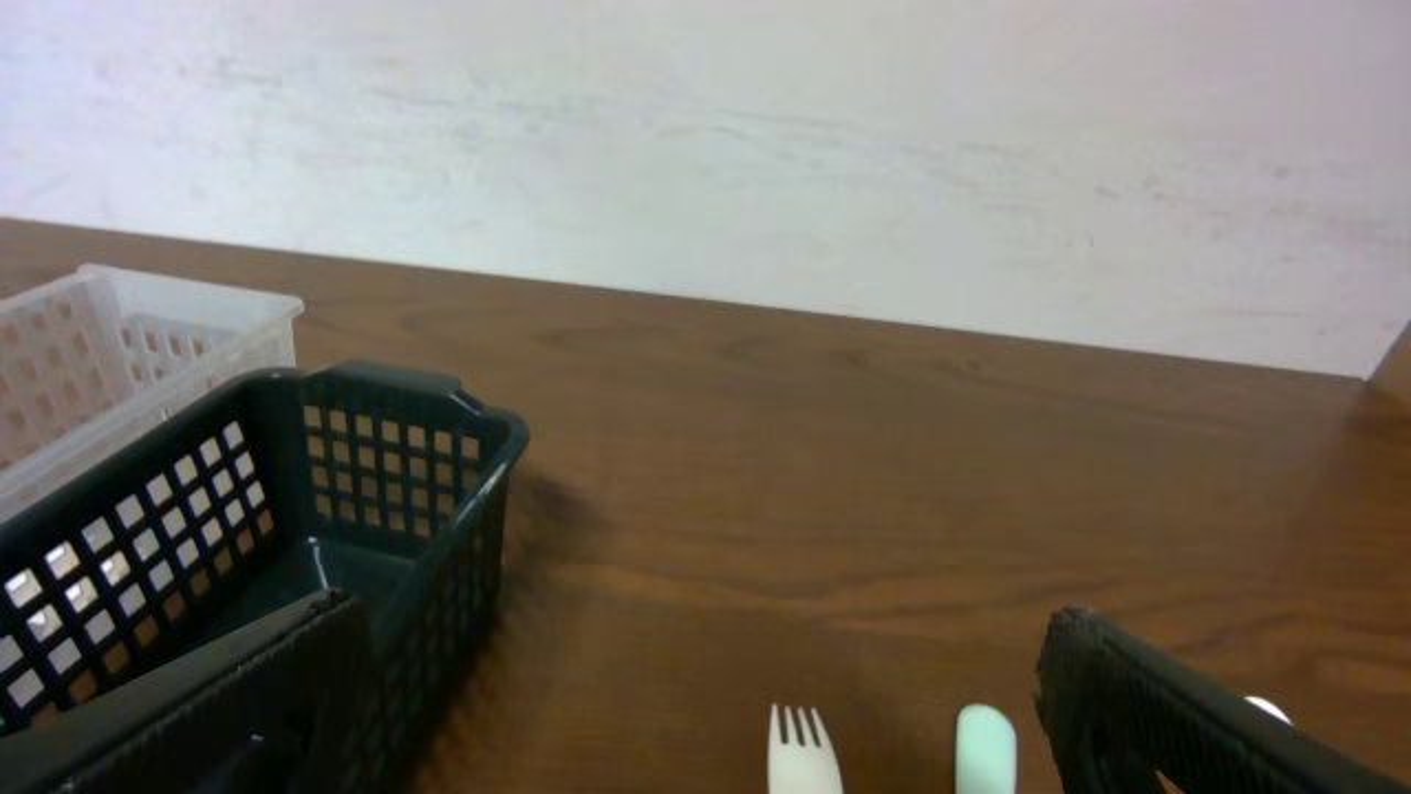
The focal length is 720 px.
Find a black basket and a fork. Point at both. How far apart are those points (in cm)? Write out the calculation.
Black basket: at (289, 550), depth ≈ 32.7 cm
Fork: at (803, 748), depth ≈ 26.6 cm
Difference in the image plane ≈ 23.5 cm
Depth difference = 32.7 - 26.6 = 6.1 cm
Straight-line distance = √(difference in the image plane² + depth difference²) = √(23.5² + 6.1²) = 24.3 cm
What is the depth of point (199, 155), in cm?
57.3
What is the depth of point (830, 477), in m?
0.421
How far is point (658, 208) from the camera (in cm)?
56.6
